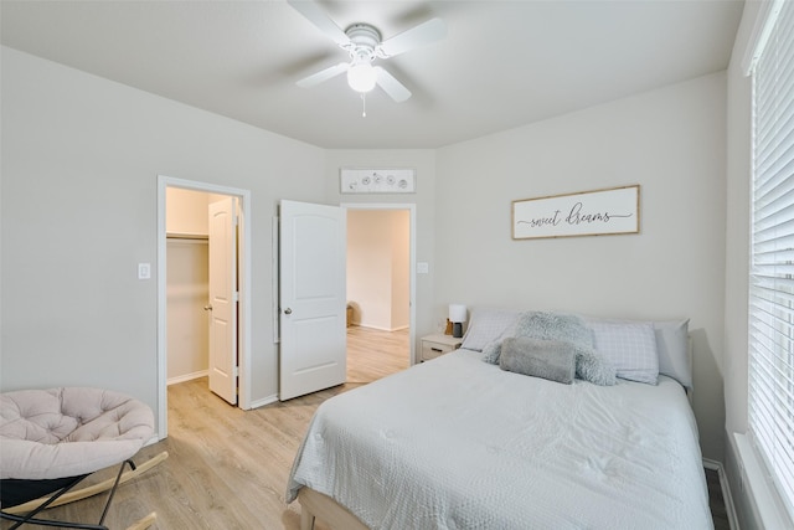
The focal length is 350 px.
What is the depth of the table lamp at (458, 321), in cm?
347.9
